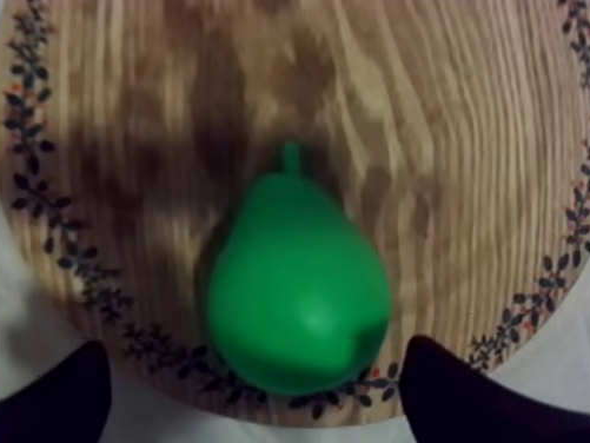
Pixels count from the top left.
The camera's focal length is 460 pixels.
teleop here, will the pear fit between the pads at 3.2 centimeters open?
Answer:
nope
What's the z-distance of the pear from the camera?
Answer:
15.5 centimeters
